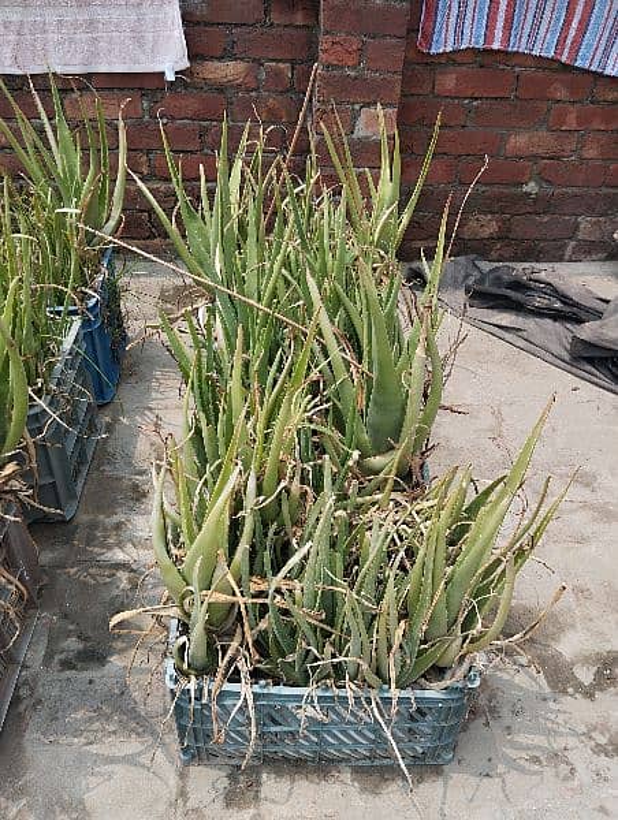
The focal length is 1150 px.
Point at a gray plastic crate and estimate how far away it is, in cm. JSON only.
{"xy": [319, 725], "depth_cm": 139.8}
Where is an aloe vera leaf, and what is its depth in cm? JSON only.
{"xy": [488, 522], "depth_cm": 128.4}
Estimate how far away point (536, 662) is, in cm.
164.4
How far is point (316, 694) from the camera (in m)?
1.34
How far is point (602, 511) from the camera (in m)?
1.93
